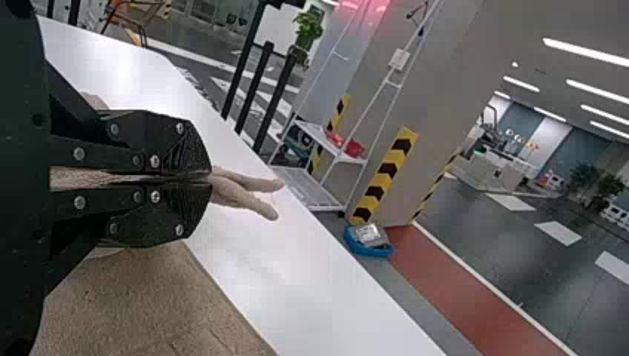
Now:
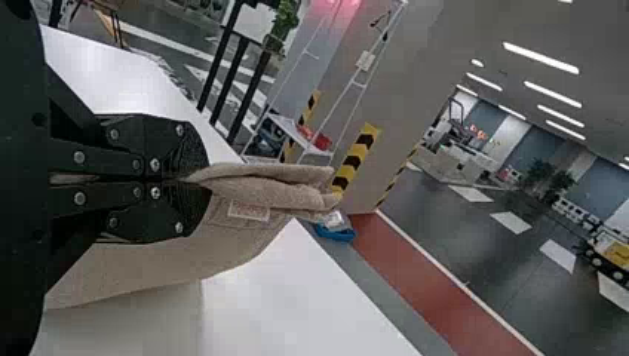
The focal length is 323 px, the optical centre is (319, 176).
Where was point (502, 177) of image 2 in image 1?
[541, 183]
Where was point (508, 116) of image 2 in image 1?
[545, 118]
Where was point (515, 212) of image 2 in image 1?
[561, 222]
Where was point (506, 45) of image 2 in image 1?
[547, 41]
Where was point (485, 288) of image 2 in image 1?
[542, 310]
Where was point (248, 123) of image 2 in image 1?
[273, 133]
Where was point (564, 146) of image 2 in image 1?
[610, 148]
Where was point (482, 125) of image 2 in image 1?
[518, 129]
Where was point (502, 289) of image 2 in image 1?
[560, 311]
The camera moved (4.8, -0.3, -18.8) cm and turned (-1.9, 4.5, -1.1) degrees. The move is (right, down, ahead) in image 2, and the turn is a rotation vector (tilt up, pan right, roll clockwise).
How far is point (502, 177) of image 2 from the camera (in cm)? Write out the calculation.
In image 1: (541, 183)
Lens distortion: small
Corrected for the turn = (541, 183) rotated by (1.9, -4.5, 1.1) degrees = (505, 176)
Shift in x = 505 - 502 = 3 px, too small to triangulate
Estimated depth: about 887.2 cm
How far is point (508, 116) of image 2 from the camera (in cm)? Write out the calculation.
In image 1: (545, 118)
Lens distortion: small
Corrected for the turn = (545, 118) rotated by (1.9, -4.5, 1.1) degrees = (511, 114)
Shift in x = 511 - 508 = 3 px, too small to triangulate
Estimated depth: about 839.6 cm
